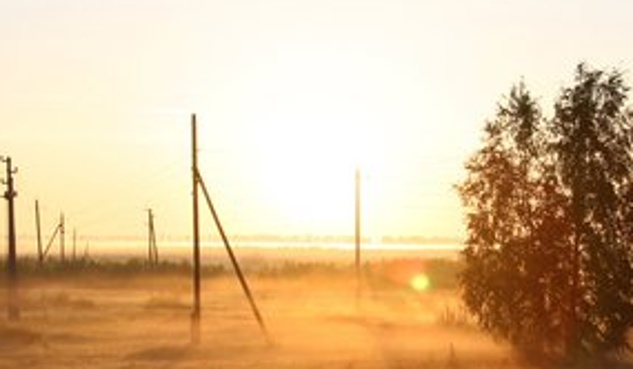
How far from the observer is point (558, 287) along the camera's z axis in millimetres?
40024

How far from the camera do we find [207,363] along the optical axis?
3982cm

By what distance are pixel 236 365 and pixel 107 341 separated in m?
14.3

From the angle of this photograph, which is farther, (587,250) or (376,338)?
(376,338)

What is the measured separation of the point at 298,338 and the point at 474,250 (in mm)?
15081

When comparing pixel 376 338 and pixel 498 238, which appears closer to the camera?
pixel 498 238

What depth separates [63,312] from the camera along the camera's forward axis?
71.4m

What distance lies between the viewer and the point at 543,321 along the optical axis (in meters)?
40.2

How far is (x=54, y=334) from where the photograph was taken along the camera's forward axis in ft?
180

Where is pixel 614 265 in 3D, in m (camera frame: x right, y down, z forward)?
(8.87, 2.42, 39.06)

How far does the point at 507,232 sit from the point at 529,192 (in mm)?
1426

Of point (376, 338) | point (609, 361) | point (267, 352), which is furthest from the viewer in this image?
point (376, 338)

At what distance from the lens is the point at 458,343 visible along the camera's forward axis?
172 feet

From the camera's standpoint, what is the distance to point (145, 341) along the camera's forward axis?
51475 millimetres

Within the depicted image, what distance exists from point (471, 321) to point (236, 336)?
577 inches

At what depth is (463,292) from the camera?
139 feet

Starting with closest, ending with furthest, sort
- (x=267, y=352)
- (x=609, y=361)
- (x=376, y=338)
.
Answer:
(x=609, y=361) < (x=267, y=352) < (x=376, y=338)

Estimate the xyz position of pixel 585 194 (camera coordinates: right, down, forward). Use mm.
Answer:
(8102, 303, 39552)

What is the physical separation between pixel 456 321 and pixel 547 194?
25.0 meters

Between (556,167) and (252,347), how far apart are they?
1392cm

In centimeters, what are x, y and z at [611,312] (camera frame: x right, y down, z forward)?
(887, 384, 3933)

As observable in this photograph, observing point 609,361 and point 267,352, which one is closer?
point 609,361

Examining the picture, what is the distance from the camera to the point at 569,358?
127ft
